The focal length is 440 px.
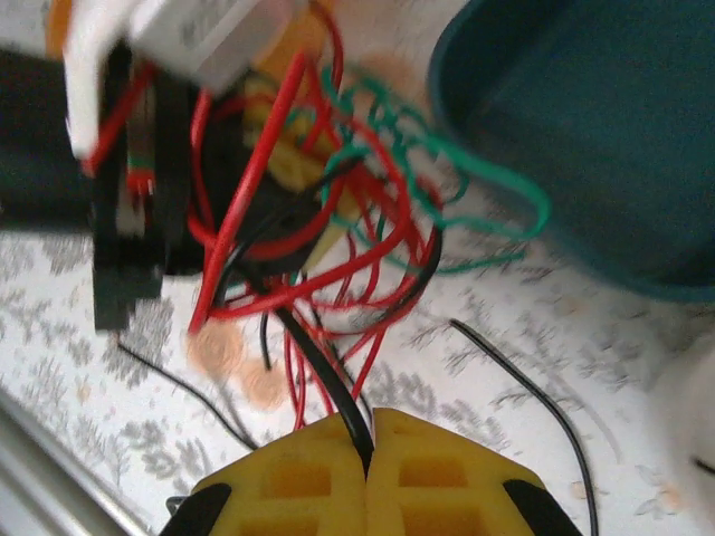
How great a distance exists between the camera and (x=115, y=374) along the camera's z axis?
28.3cm

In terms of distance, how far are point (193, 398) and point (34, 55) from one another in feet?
0.66

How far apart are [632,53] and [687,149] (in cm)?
6.1

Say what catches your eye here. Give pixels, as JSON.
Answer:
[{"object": "loose black wire", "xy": [525, 385]}, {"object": "knot", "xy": [355, 168]}]

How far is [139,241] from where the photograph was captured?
12.1 centimetres

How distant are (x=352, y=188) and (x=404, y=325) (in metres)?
0.11

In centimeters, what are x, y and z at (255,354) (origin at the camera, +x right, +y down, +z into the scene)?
(-6.3, 5.2, 26.1)

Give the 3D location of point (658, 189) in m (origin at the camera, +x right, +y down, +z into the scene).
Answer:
(0.151, -0.040, 0.218)

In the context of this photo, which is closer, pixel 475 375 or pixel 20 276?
pixel 475 375

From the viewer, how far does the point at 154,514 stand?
0.26 m

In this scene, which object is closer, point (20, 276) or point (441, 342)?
point (441, 342)

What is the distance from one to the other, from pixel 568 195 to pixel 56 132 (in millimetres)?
223

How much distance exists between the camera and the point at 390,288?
24.8 centimetres

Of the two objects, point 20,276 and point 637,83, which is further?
point 20,276

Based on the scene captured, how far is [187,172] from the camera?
0.12 meters

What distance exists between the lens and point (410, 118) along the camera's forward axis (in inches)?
10.27

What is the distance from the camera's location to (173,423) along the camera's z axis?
0.27 m

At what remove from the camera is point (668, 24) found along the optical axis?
231mm
